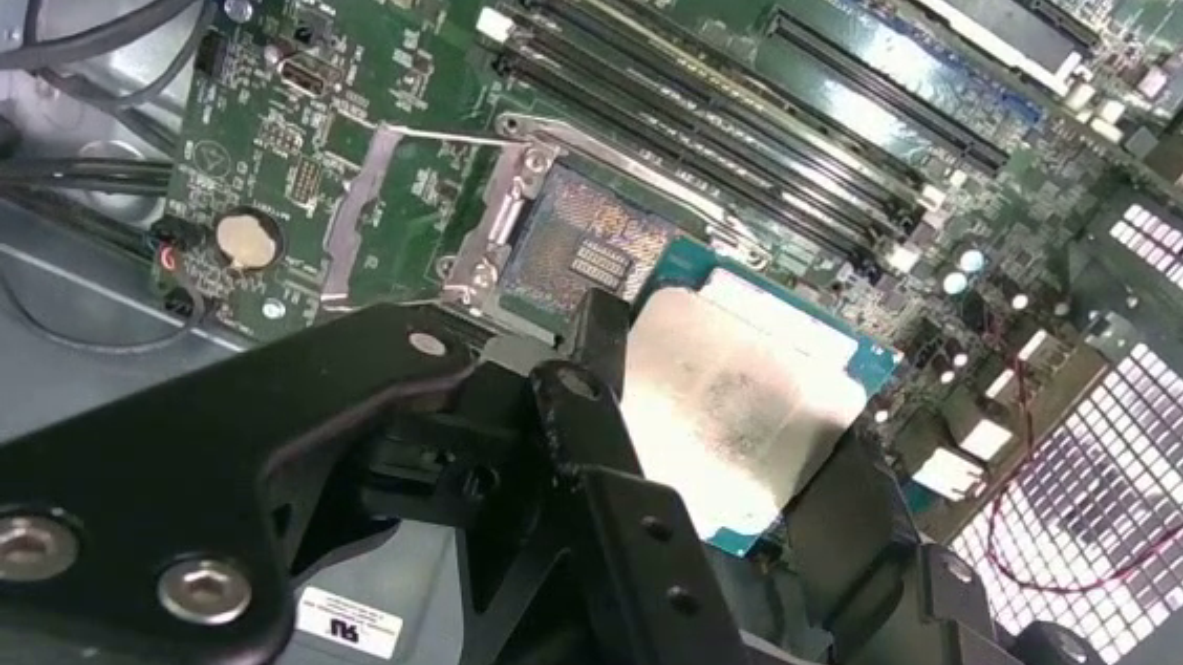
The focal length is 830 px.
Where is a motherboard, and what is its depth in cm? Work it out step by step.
Location: (477, 129)
Opposite edges: (173, 184), (1114, 184)
Size in pixels = 1114 - 173 = 941 px
Physical size: about 32.5 cm
Distance from the camera = focal length * physical size / size in pixels = 830 * 32.5 / 941 = 28.7 cm
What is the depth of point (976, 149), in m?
0.267
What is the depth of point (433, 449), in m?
0.102
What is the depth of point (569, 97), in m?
0.268
